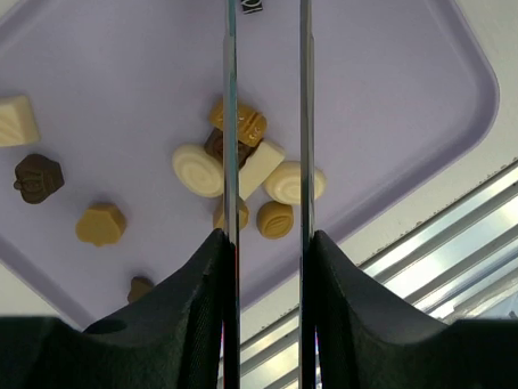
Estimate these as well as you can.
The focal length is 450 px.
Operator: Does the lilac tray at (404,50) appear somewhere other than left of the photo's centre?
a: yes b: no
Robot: a: yes
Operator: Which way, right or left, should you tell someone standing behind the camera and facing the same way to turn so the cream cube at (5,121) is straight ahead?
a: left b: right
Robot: a: left
